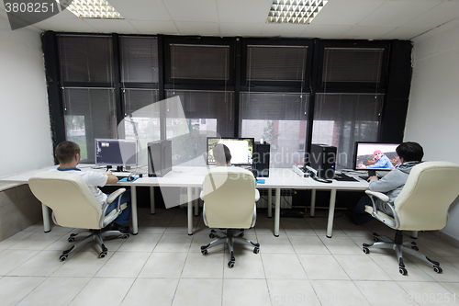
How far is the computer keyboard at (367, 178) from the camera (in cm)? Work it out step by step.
Endpoints: (358, 177), (382, 177)
Physical size ≈ 32.0 cm
Apparent size = 382 − 358 = 24 px
Focal length ≈ 200 px
Distance from the camera = focal length × physical size / apparent size = 200 × 32.0 / 24 = 266.7 cm
